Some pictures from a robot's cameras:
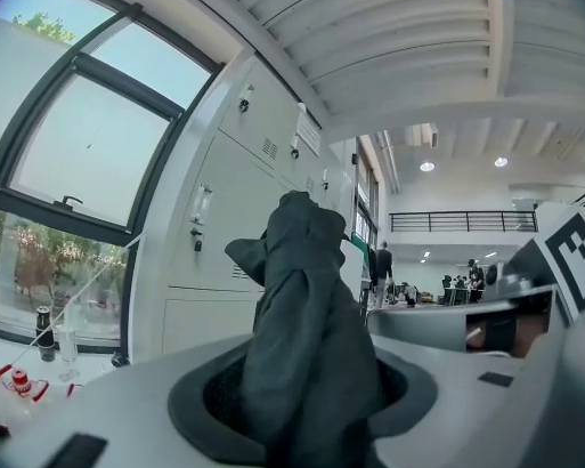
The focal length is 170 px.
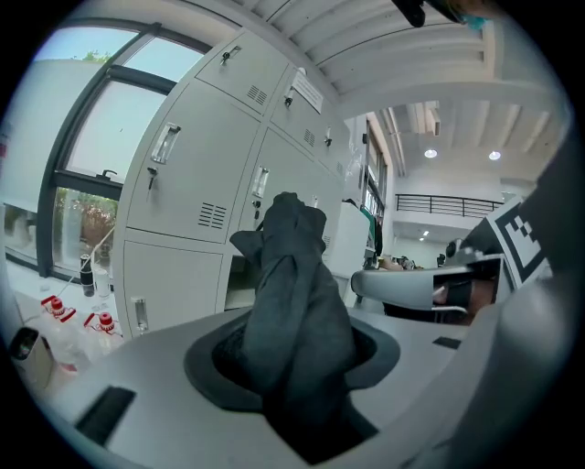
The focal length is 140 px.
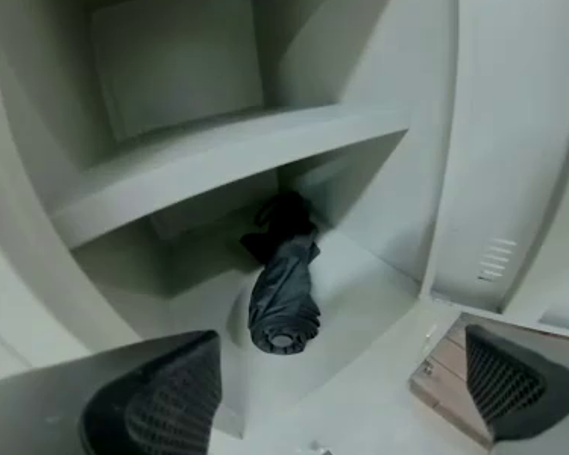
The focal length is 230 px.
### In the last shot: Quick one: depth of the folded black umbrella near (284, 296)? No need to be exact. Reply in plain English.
Roughly 0.2 m.

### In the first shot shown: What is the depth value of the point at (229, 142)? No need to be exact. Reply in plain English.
0.5 m, roughly.

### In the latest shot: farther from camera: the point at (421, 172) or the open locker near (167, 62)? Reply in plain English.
the open locker near (167, 62)

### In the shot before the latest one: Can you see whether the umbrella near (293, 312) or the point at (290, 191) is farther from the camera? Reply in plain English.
The point at (290, 191) is more distant.

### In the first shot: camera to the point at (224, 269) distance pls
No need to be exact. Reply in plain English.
0.5 m, roughly.

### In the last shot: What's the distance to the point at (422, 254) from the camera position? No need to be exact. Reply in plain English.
0.2 m from the camera.

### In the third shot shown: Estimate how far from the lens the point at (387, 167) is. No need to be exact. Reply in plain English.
I'd say 0.2 m.

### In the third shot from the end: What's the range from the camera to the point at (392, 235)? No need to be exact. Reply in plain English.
I'd estimate 6.7 m.

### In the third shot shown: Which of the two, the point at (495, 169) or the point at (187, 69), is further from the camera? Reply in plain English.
The point at (187, 69) is farther.

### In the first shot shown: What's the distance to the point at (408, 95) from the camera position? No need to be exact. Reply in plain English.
About 1.2 m.

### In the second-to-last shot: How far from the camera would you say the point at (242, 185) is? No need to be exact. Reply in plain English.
0.4 m or so.

